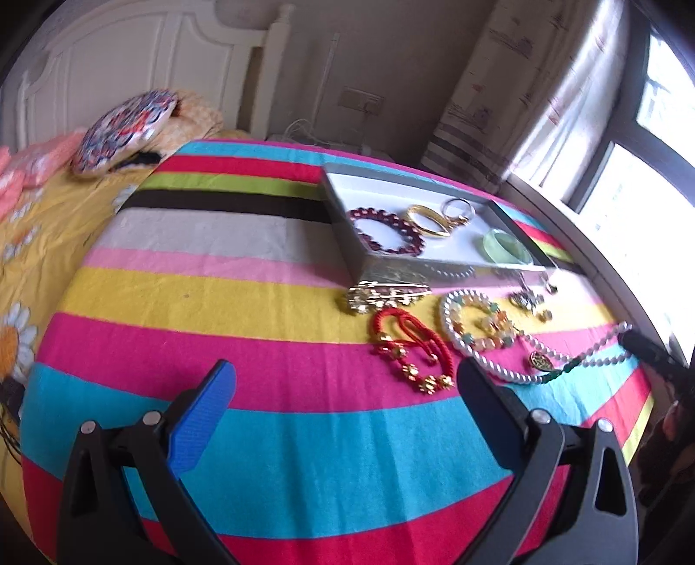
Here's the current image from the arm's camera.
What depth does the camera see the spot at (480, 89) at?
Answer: 24.9 in
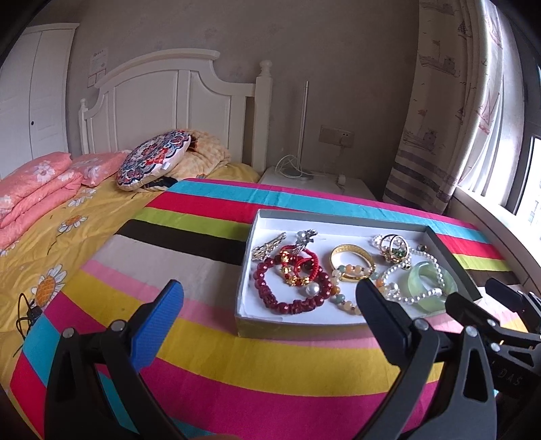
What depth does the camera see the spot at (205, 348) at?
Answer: 5.6 in
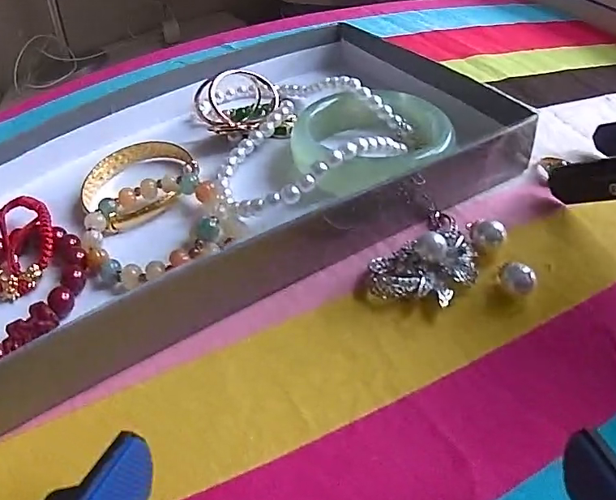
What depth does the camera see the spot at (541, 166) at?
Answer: 9.1 in
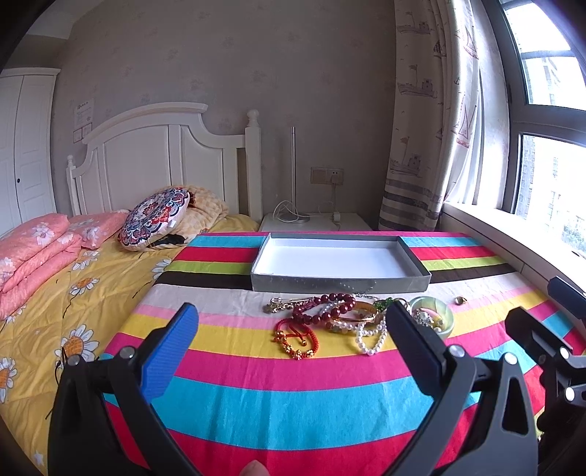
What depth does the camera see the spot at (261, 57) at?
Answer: 35.5 in
